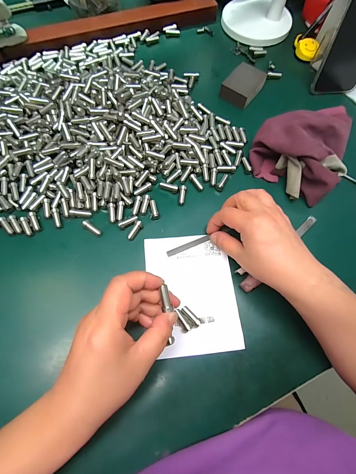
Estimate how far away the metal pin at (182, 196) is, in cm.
33.0
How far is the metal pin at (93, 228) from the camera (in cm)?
30.9
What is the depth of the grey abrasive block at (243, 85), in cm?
39.9
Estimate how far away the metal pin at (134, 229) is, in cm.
31.0
